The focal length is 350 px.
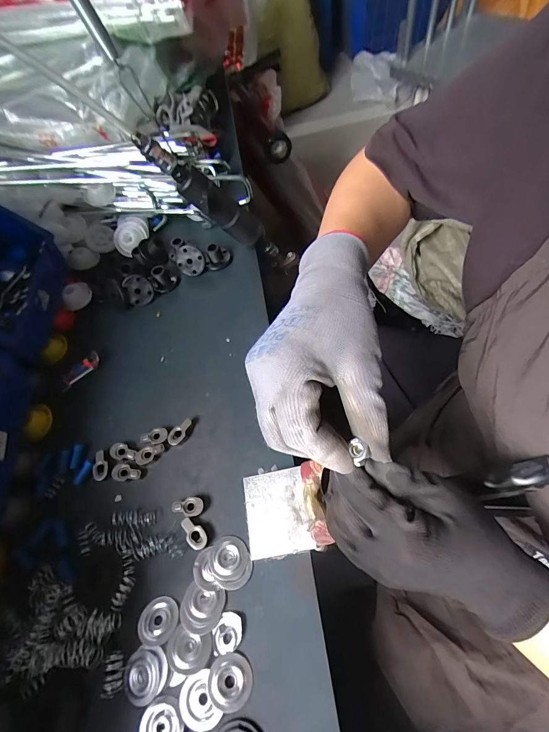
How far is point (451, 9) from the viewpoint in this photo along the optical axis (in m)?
1.374

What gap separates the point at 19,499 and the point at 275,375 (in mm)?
358

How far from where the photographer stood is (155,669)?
291mm

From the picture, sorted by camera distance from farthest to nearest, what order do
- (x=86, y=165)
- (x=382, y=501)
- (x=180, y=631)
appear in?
(x=86, y=165)
(x=180, y=631)
(x=382, y=501)

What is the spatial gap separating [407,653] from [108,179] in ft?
2.283

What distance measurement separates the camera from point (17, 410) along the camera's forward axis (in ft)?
1.334

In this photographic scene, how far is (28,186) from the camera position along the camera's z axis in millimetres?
502

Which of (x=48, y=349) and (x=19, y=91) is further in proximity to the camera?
(x=19, y=91)

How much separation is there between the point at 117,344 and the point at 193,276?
142 millimetres

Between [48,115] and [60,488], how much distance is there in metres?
0.567

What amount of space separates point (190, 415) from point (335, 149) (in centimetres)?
131.7

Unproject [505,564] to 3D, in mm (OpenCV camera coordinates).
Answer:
(139, 119, 212)

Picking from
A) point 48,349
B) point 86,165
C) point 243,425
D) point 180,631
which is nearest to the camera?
point 180,631

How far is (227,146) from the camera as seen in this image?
630 millimetres

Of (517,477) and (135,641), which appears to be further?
(135,641)

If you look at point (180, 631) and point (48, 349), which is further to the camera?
point (48, 349)

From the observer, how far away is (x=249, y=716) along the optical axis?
273mm

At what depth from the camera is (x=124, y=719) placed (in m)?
0.280

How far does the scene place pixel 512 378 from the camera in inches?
10.63

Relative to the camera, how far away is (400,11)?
1741 mm

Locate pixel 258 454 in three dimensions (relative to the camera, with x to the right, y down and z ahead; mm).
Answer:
(-18, 94, 376)

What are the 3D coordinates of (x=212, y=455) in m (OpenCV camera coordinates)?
(-0.067, 0.097, 0.382)

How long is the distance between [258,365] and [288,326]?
1.09 inches
